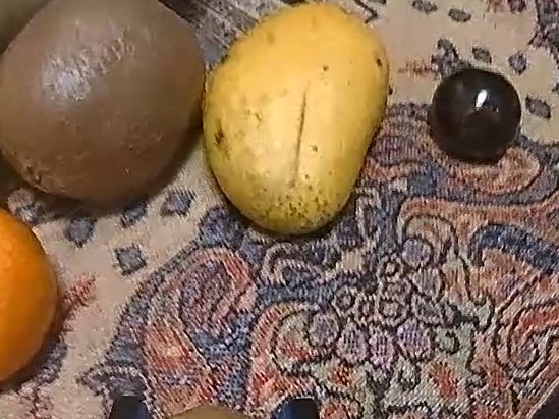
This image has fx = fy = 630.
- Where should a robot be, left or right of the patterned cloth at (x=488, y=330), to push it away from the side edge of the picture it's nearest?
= right
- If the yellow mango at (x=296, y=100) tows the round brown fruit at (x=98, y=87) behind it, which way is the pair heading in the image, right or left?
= right
